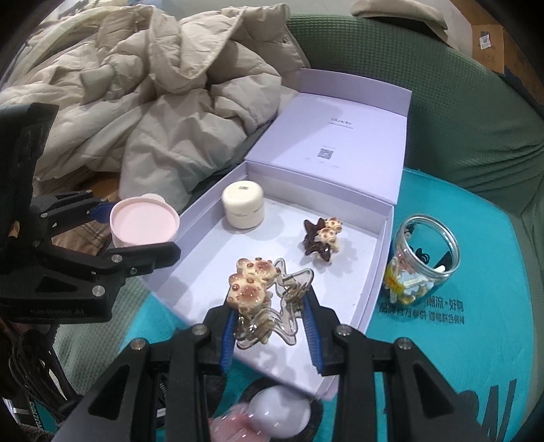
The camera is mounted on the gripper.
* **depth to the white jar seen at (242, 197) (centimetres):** 25.2
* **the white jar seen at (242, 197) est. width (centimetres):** 4.9
